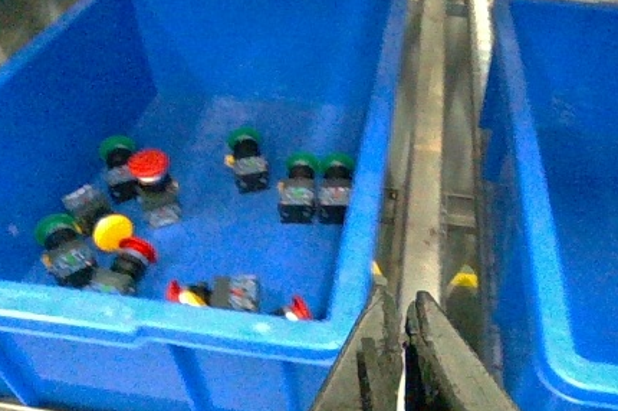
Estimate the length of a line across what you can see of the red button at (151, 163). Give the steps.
Physical span ≈ 4.3 cm
Edges: (127, 166), (168, 161)
Span in the image = √((168 - 127)² + (166 - 161)²) = 41 px
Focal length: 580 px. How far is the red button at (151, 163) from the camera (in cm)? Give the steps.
Depth = focal length × physical span / span in the image = 580 × 4.3 / 41 = 60.8 cm
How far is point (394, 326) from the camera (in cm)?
8.7
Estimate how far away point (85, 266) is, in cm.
51.4
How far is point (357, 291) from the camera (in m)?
0.33
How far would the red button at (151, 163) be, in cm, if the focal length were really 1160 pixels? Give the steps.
Depth = focal length × physical span / span in the image = 1160 × 4.3 / 41 = 121.7 cm
